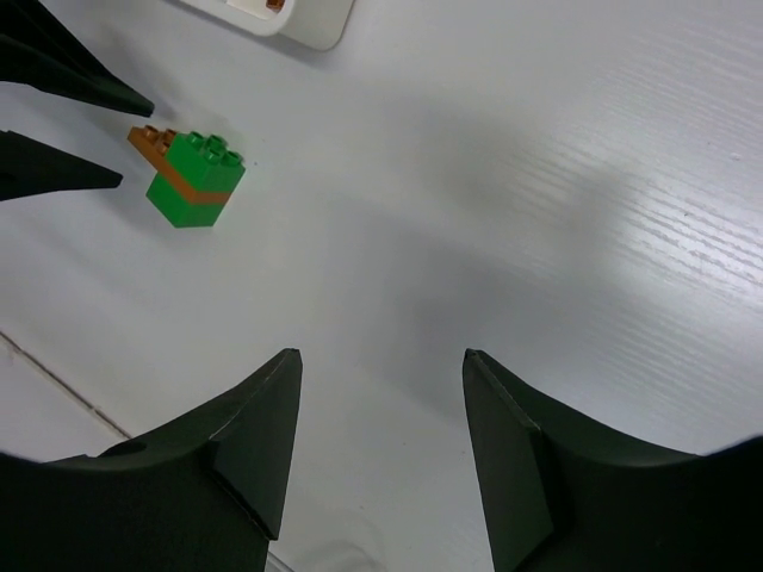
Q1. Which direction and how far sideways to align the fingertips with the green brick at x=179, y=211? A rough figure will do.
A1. 12 cm to the left

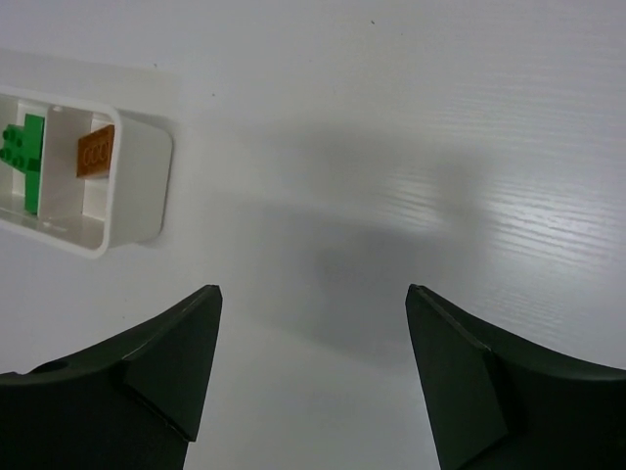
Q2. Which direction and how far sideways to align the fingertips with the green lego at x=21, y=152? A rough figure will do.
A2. 24 cm to the left

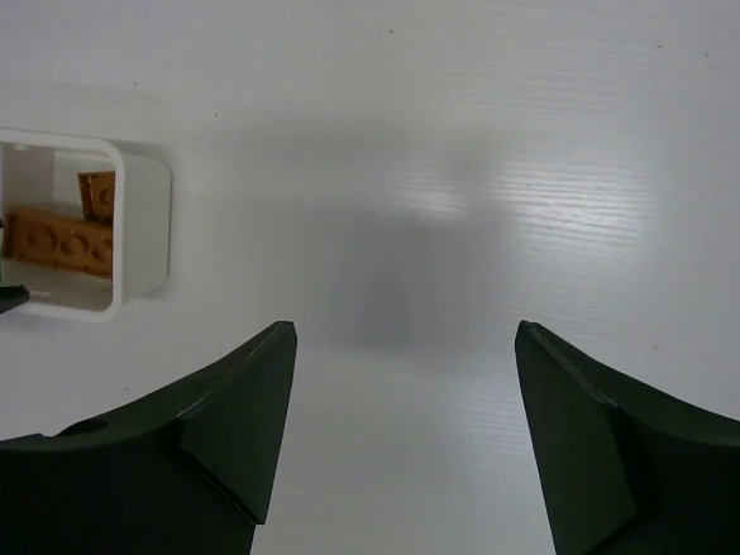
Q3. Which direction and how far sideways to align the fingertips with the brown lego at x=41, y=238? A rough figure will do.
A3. 22 cm to the left

